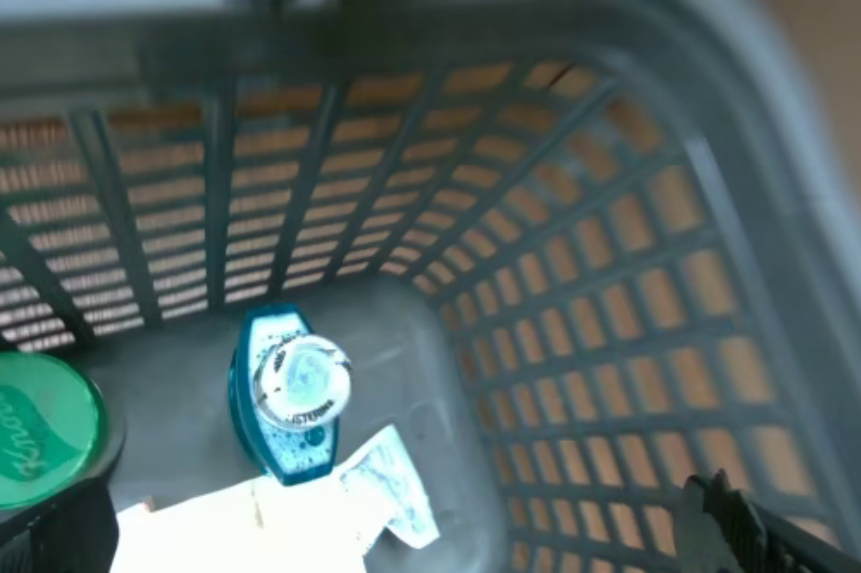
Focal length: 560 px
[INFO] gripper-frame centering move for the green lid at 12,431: Left by 16 cm / down by 7 cm
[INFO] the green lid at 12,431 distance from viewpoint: 23 cm
